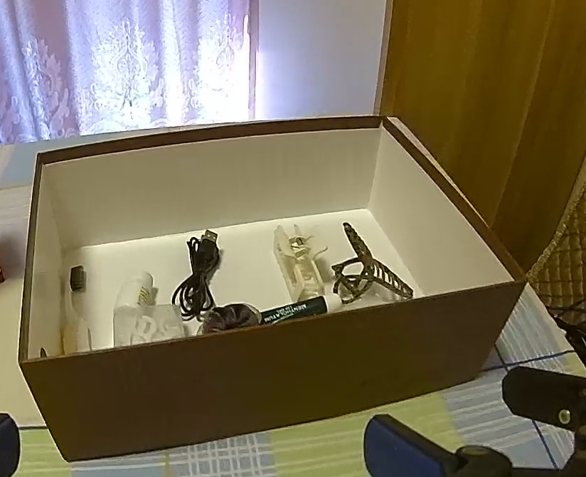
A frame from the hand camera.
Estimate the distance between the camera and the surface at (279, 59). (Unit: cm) Roughly 132.2cm.
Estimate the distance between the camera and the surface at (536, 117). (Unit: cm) Roughly 89.0cm.
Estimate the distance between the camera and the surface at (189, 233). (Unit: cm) Roughly 54.4cm.
